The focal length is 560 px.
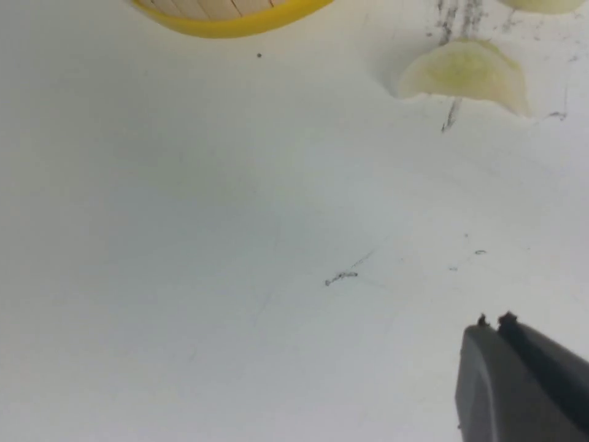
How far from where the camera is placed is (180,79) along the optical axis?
0.34 metres

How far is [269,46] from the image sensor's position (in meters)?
0.33

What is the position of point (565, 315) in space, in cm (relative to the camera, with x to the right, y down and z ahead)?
(11.1, 3.9, 23.2)

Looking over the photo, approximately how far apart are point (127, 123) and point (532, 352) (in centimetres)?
30.5

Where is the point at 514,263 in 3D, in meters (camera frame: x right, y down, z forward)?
(0.095, 0.019, 0.245)

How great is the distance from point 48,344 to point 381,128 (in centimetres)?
22.7

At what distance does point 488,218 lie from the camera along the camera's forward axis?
0.836ft

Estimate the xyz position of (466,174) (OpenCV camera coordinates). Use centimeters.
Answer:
(8.0, -2.2, 26.4)

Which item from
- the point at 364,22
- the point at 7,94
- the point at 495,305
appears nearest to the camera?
the point at 495,305

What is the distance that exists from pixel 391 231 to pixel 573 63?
112mm

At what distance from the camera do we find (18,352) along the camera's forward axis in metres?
0.33

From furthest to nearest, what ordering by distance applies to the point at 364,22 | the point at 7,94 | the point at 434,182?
1. the point at 7,94
2. the point at 364,22
3. the point at 434,182

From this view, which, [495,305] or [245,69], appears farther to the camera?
[245,69]

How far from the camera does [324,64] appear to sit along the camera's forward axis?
0.31 meters

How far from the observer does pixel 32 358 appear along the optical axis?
0.33 meters

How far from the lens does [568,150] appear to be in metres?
0.25

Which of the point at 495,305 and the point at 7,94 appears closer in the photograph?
the point at 495,305

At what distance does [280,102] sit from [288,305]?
0.12m

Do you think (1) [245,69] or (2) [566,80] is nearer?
(2) [566,80]

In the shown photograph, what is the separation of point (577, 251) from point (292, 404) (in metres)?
0.14

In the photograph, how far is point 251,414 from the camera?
26.8 centimetres

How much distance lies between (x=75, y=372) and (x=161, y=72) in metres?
0.19

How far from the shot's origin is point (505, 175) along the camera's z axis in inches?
10.14
